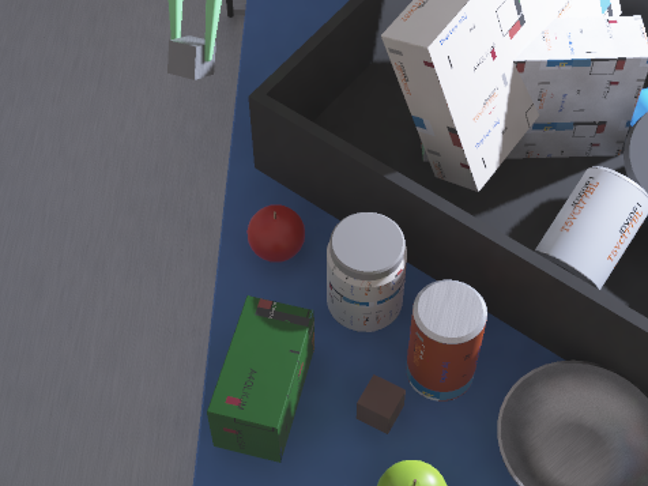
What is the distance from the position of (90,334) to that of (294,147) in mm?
831

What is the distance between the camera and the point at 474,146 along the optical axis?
1.125 meters

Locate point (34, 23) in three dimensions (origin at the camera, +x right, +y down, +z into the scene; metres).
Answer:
(-0.585, -0.443, 2.277)

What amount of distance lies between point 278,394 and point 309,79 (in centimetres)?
37.4

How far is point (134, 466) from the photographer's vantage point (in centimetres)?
175.0

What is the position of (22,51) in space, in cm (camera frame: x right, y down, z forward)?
(-59.8, -38.1, 223.5)

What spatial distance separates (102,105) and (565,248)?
49.84 inches

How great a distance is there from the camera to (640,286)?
3.829 ft

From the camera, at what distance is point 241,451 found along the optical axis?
41.95 inches

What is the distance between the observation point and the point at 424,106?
109.8 cm

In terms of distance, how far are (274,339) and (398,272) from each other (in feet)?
0.434

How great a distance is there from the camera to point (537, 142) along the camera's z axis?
1.236 metres

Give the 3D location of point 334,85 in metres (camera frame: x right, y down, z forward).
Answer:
(0.012, -0.179, 1.286)

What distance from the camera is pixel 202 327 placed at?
188.5 cm

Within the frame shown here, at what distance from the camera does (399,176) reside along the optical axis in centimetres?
110.0

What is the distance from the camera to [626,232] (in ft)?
3.658
